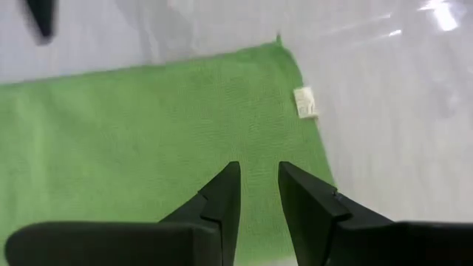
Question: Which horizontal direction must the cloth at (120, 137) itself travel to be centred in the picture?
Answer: right

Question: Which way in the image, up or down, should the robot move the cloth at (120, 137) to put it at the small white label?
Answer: up

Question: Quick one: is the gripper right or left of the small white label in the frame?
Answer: left

